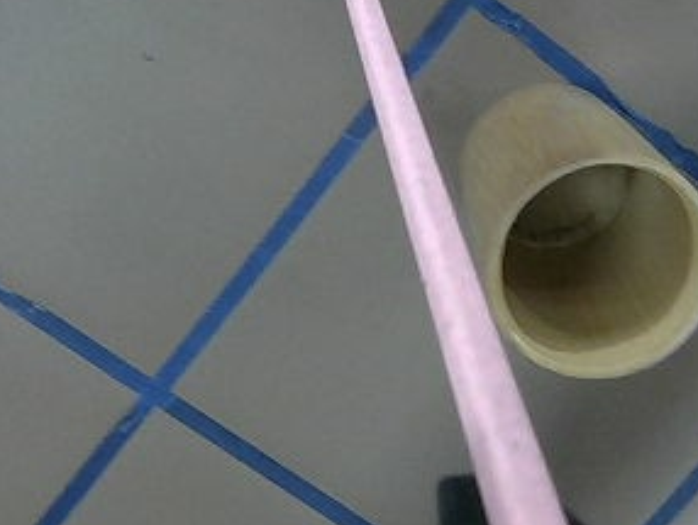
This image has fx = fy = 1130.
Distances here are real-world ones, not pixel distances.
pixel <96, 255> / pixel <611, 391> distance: 251 millimetres
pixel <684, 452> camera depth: 557 millimetres
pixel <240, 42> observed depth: 493 millimetres
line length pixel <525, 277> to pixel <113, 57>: 204 millimetres
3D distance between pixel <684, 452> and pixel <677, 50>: 200 millimetres
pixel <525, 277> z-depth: 484 millimetres
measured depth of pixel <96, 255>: 529 millimetres
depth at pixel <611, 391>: 547 millimetres
